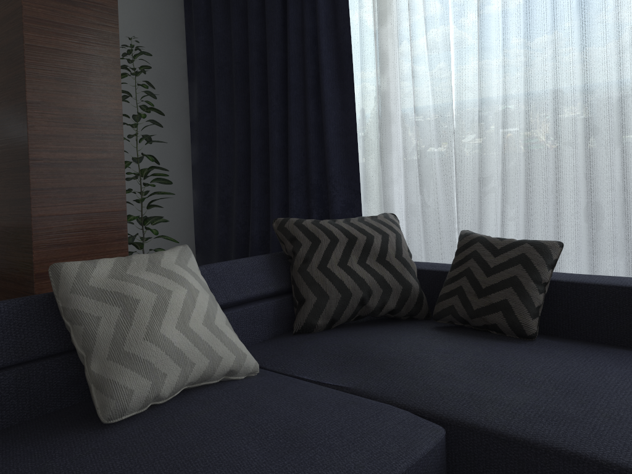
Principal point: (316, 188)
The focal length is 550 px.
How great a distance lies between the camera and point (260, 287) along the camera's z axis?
208 cm

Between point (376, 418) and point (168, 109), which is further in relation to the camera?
point (168, 109)

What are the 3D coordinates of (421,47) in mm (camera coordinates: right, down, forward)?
(587, -783, 3026)

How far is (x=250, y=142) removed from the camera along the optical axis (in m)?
3.89

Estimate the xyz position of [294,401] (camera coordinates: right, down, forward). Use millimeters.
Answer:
(-57, 556, 1421)

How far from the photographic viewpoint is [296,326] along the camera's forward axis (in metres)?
2.05

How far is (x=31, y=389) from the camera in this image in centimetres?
142

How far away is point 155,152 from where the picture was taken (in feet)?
13.3

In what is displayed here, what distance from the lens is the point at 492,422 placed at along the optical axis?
128 cm

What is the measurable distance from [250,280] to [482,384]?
0.94m

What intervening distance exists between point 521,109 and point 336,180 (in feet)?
3.77

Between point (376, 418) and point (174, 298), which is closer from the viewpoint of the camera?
point (376, 418)

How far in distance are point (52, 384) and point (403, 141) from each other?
7.14ft

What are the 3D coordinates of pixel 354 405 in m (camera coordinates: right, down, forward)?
(0.10, 0.56, 1.41)

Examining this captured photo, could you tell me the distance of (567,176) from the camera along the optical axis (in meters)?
2.55

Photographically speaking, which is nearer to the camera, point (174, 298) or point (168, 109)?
point (174, 298)

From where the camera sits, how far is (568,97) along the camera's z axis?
255cm

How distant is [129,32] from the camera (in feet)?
12.8

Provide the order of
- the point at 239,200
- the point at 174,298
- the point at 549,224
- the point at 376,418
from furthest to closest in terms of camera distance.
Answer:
the point at 239,200
the point at 549,224
the point at 174,298
the point at 376,418

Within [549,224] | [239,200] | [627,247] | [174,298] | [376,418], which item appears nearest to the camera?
[376,418]

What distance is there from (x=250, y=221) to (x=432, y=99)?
60.7 inches

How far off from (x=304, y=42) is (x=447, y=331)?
214 centimetres

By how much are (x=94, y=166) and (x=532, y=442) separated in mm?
2181
